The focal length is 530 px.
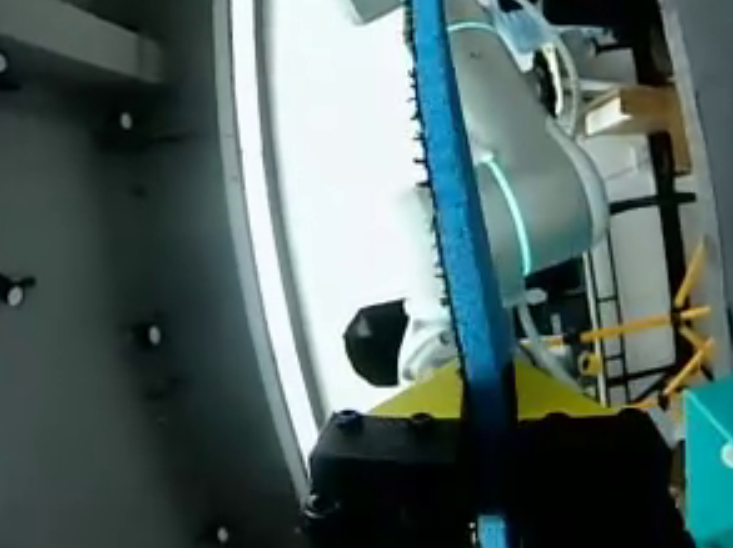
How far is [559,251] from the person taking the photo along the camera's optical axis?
38.0 cm

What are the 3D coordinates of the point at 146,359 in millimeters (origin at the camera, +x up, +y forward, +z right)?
(-580, 3113, -1395)

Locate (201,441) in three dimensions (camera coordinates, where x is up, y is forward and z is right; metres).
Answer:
(-1.182, 3.430, -1.172)

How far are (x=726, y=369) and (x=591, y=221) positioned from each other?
2.111ft

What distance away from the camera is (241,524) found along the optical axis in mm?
3575

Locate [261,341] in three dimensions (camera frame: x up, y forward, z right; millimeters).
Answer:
(-423, 3185, -647)

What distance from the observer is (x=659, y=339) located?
118.62 inches

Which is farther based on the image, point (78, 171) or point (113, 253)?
point (113, 253)

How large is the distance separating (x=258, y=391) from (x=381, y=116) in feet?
6.264

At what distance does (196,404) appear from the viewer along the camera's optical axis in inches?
135.57

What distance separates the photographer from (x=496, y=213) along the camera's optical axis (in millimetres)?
373

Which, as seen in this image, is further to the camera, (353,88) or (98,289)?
(353,88)

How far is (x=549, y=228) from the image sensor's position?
14.57 inches

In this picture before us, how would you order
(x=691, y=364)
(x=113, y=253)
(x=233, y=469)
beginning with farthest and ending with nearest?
1. (x=233, y=469)
2. (x=113, y=253)
3. (x=691, y=364)

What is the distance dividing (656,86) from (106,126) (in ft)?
10.169

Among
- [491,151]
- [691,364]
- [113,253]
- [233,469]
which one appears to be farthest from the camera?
[233,469]

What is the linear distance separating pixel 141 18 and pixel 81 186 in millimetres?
1240

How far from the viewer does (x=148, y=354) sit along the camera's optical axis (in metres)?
3.137

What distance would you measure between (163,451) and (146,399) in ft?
1.163

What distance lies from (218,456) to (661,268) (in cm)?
320.8

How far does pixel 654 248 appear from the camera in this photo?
9.548ft

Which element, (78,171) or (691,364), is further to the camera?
(78,171)

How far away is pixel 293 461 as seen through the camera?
3.293 meters
